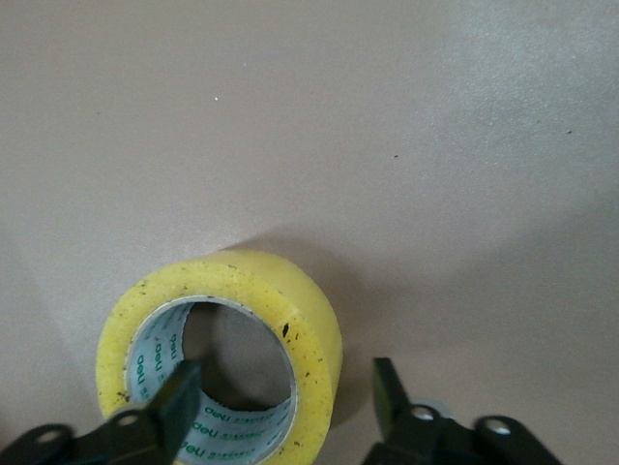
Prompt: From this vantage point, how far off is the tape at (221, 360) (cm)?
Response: The range from the camera to the tape at (221, 360) is 21.7 cm.

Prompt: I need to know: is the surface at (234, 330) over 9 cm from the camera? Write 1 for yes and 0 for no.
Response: 1

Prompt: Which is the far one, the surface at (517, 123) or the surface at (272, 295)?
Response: Comparing how far the surface at (517, 123) and the surface at (272, 295) are from the camera, the farther is the surface at (517, 123).

